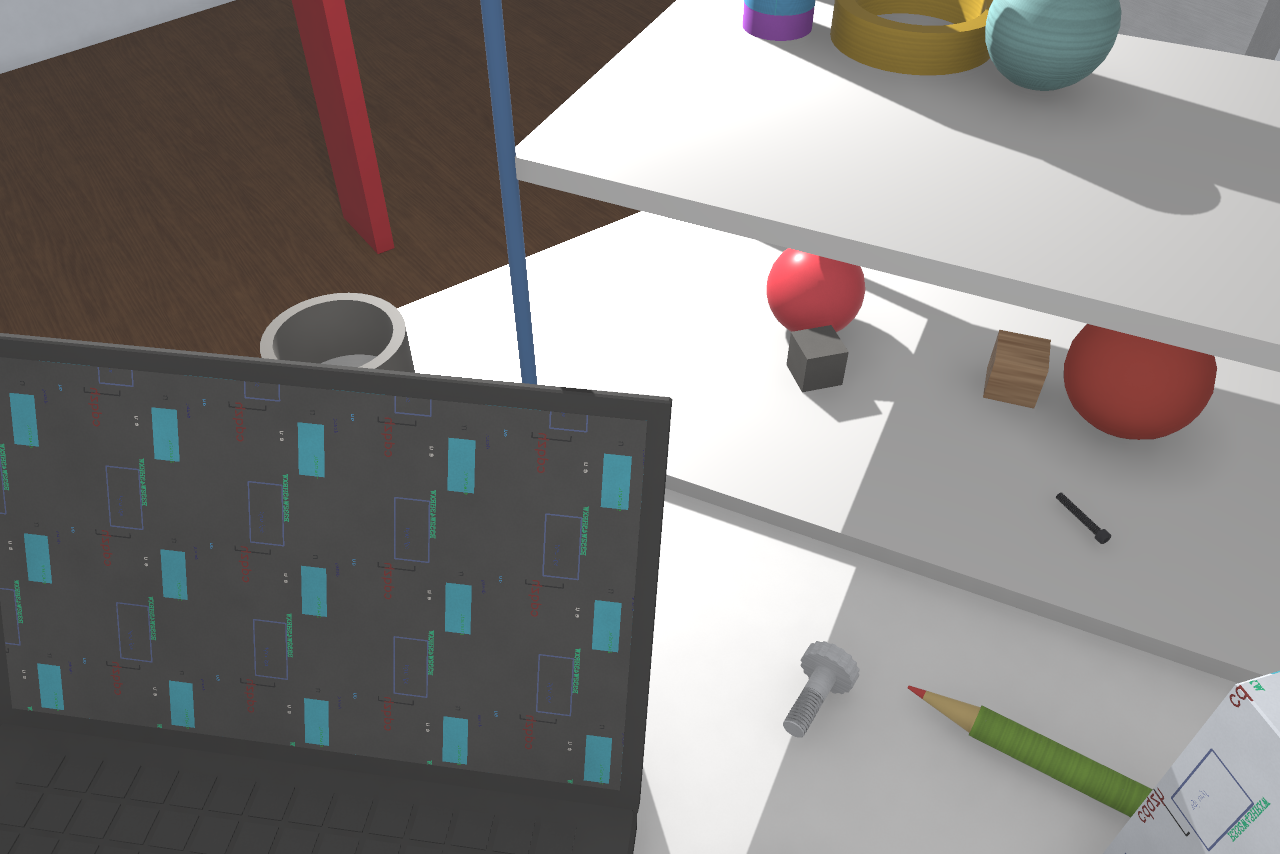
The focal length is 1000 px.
**Question:** What is the range offset of the ball @ (814,291) behind the bolt @ (1098,532)?
(A) 2 inches
(B) 3 inches
**Answer:** B

**Question:** What is the range offset of point (1020,316) behind point (353,765)?
(A) 33 inches
(B) 18 inches
(C) 10 inches
**Answer:** C

**Question:** What is the range offset of point (507,275) behind point (1100,302)?
(A) 6 inches
(B) 14 inches
(C) 31 inches
**Answer:** B

**Question:** What is the range offset of point (204,167) behind the block @ (817,358)?
(A) 46 inches
(B) 78 inches
(C) 230 inches
(D) 134 inches
**Answer:** B

